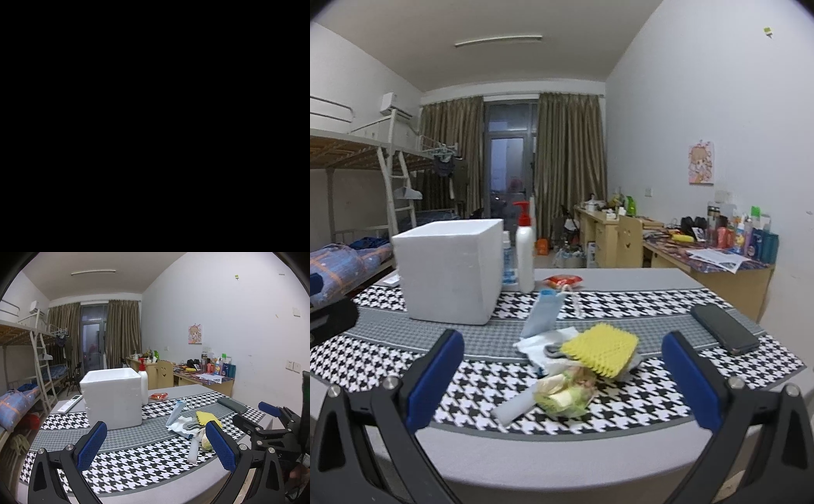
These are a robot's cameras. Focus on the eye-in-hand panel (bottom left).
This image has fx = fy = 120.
> From this vantage point, how far off is the remote at column 70, row 404? Answer in a sentence.
Seen from the camera, the remote at column 70, row 404 lies at a depth of 44.0 centimeters.
> The surface at column 98, row 306: how much farther than the surface at column 108, row 383? Answer in a sentence.
The extra depth of the surface at column 98, row 306 over the surface at column 108, row 383 is 271.6 centimeters.
> Figure out whether the surface at column 179, row 440 or the surface at column 220, row 443 is nearer the camera. Answer in a sentence.
Measured from the camera, the closer of the surface at column 220, row 443 and the surface at column 179, row 440 is the surface at column 220, row 443.
